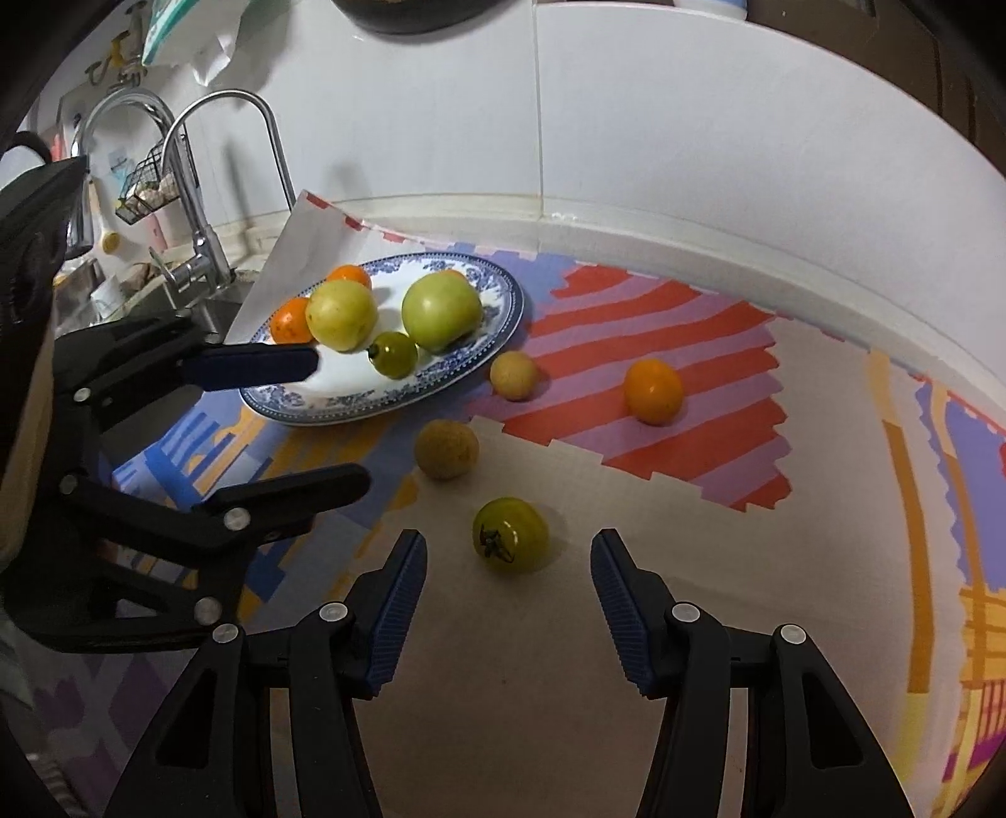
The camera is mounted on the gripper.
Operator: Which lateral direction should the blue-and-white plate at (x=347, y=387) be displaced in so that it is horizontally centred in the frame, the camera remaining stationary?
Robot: right
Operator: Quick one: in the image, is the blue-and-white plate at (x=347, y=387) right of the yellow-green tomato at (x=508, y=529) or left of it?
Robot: left
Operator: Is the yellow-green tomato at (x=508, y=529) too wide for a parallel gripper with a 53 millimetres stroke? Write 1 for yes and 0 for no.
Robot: 0
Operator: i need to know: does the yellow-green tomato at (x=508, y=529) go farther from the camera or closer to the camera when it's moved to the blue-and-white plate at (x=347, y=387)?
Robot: farther
